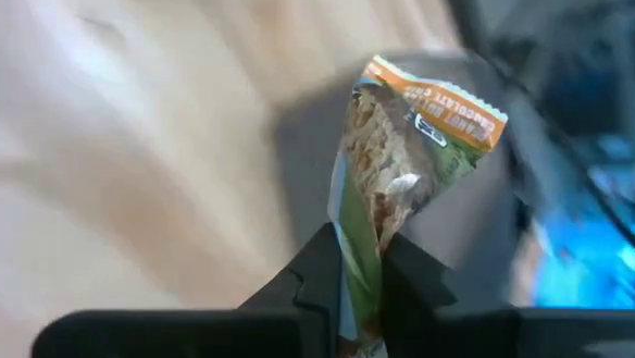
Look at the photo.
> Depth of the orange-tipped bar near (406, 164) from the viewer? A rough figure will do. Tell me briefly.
Around 9 cm.
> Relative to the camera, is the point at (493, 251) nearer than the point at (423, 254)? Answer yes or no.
no
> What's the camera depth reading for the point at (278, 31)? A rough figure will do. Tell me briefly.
Roughly 23 cm from the viewpoint.
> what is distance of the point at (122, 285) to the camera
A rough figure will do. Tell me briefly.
16 cm, roughly.
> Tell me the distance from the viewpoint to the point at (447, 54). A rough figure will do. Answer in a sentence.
I'd estimate 36 cm.
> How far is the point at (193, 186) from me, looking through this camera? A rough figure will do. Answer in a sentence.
Its depth is about 19 cm.
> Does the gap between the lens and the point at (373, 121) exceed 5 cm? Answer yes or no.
yes
